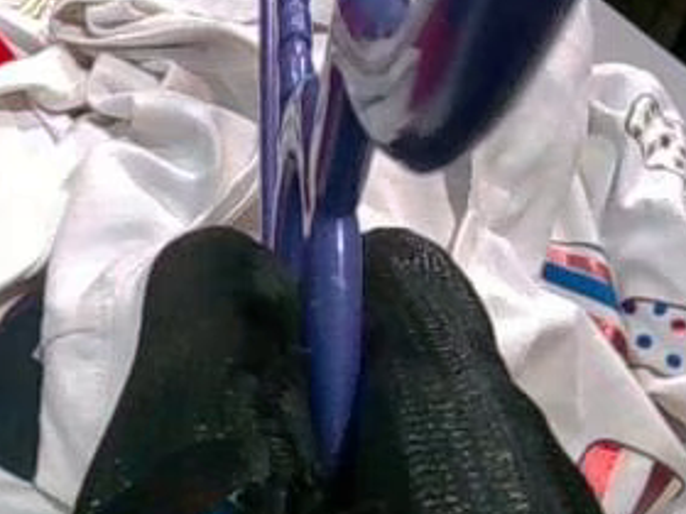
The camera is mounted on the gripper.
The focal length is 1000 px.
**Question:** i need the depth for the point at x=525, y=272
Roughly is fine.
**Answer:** Approximately 31 cm

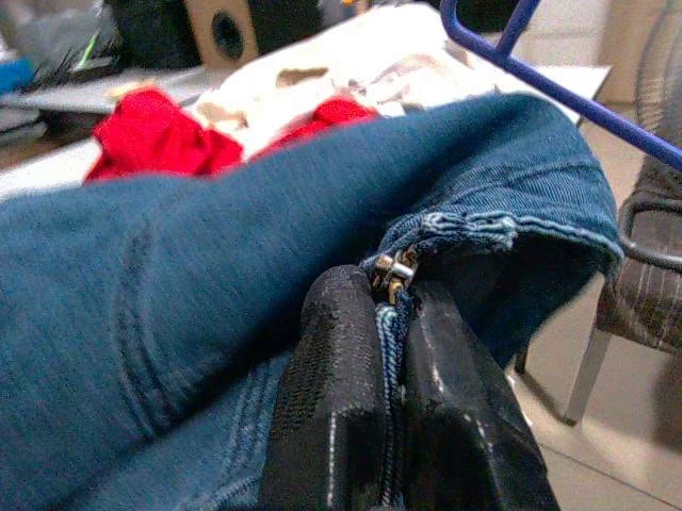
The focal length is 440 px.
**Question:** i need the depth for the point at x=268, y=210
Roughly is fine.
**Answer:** Approximately 10 cm

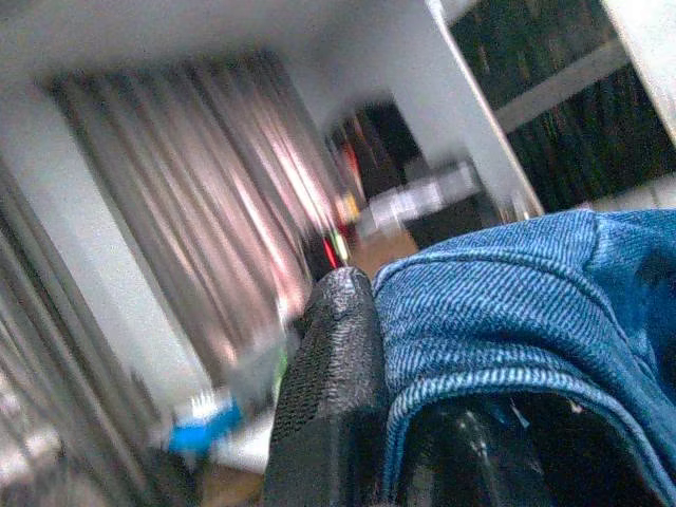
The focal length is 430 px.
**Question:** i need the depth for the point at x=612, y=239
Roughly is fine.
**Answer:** Approximately 8 cm

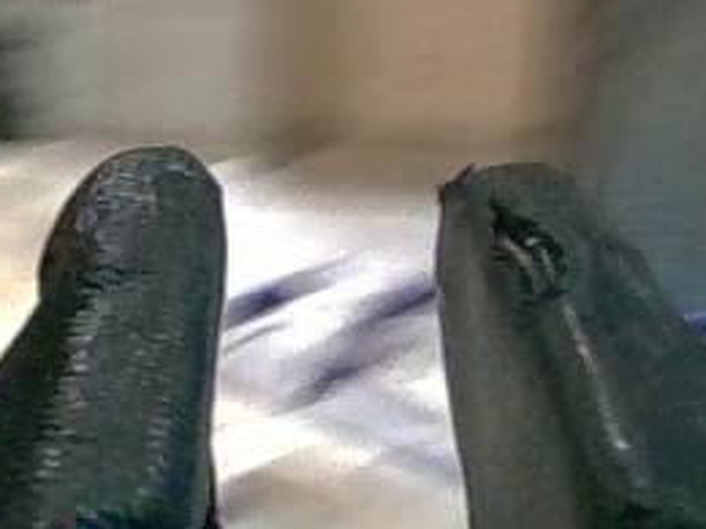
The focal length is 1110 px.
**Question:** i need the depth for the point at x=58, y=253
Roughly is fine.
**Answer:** Approximately 8 cm

